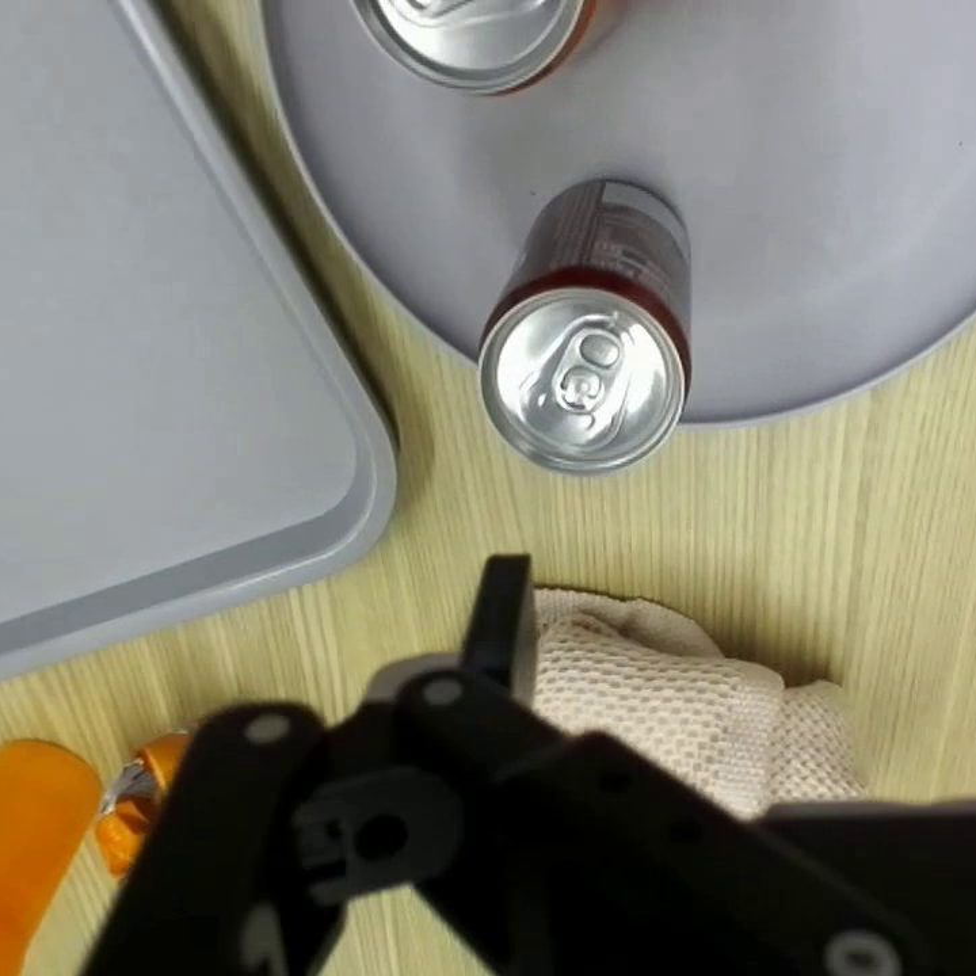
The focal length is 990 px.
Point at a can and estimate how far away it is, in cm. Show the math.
Pixel: (584, 347)
Endpoints: (487, 327), (686, 327)
Size in the image = 686 - 487 = 199 px
Real size: about 5.1 cm
Depth = focal length * real size / size in the image = 990 * 5.1 / 199 = 25.4 cm
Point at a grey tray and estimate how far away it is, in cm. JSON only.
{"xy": [67, 456], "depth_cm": 39.9}
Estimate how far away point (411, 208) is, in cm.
34.0
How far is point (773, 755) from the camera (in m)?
0.374
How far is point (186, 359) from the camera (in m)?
0.375
